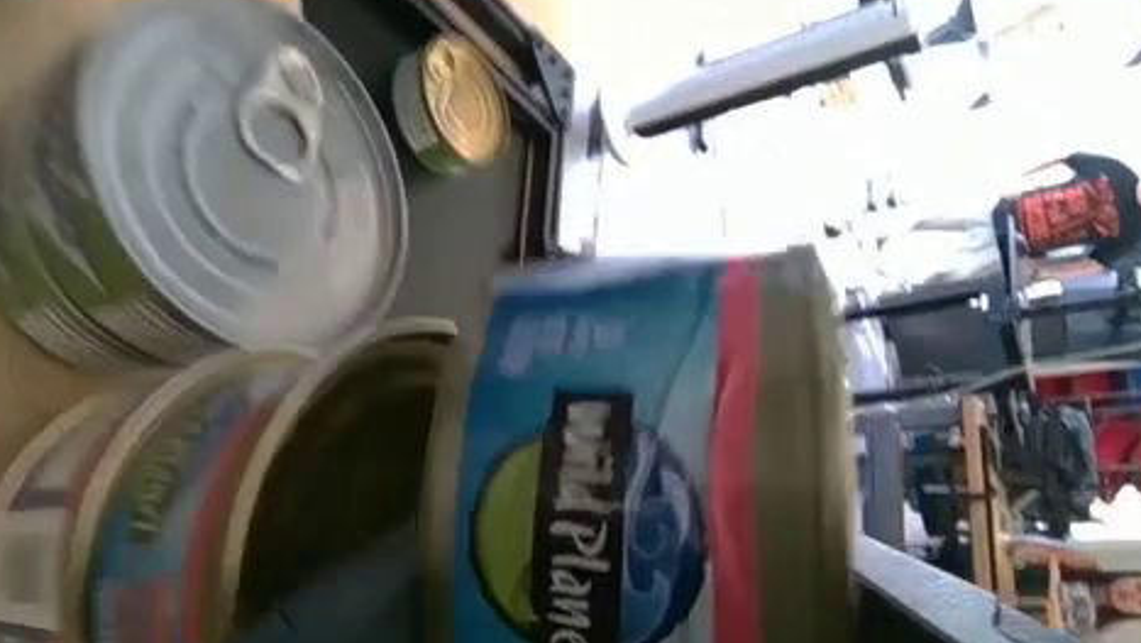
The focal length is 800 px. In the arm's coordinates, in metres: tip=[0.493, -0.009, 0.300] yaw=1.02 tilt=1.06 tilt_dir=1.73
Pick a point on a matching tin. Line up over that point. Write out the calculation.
Matching tin: at (120, 563)
Spot straight below the gripper: (93, 567)
Error right in the image ≈ -0.036 m (measured parallel to the ground, though from here the point appears right of the landing spot)
Error up in the image ≈ -0.002 m
Image right, in the arm's axes = (cos(yaw), sin(yaw)) = (cos(1.02), sin(1.02)) = (0.523, 0.852)
Image up, in the arm's axes = (-sin(yaw), cos(yaw)) = (-0.852, 0.523)
Move = error right × image right + error up × image up = -0.036 × (0.523, 0.852) + (-0.002) × (-0.852, 0.523) = (-0.017, -0.032) m
New position = tip + move = (0.493, -0.009) + (-0.017, -0.032) = (0.476, -0.041) m
Length of the move = √((-0.017)² + (-0.032)²) = 0.036 m
Lined up to begin with (within 0.02 m)? 0.036 ≥ 0.02, so no
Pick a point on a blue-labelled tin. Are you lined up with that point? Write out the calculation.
Blue-labelled tin: at (631, 539)
Spot straight below the gripper: (93, 567)
Error right in the image ≈ -0.026 m (measured parallel to the ground, though from here the point appears right of the landing spot)
Error up in the image ≈ -0.002 m
Image right, in the arm's axes = (cos(yaw), sin(yaw)) = (cos(1.02), sin(1.02)) = (0.523, 0.852)
Image up, in the arm's axes = (-sin(yaw), cos(yaw)) = (-0.852, 0.523)
Move = error right × image right + error up × image up = -0.026 × (0.523, 0.852) + (-0.002) × (-0.852, 0.523) = (-0.012, -0.023) m
New position = tip + move = (0.493, -0.009) + (-0.012, -0.023) = (0.481, -0.032) m
Length of the move = √((-0.012)² + (-0.023)²) = 0.026 m
Lined up (within 0.02 m)? 0.026 ≥ 0.02, so no
